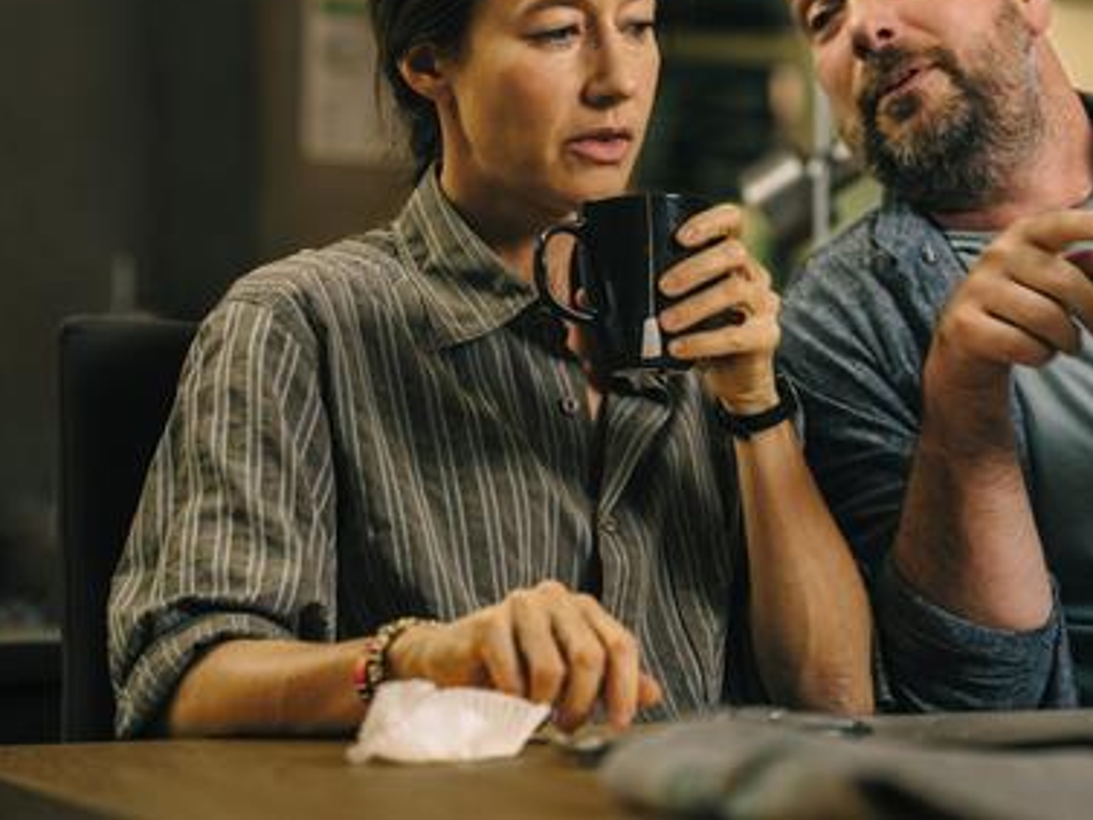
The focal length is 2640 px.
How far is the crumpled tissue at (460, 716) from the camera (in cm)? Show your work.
Endpoints: (361, 722), (546, 721)
Actual span ≈ 7.8 cm
Span in the image = sqrt((546 - 361)^2 + (722 - 721)^2) = 185 px
Distance from the camera = focal length * actual span / span in the image = 2640 * 7.8 / 185 = 111.3 cm
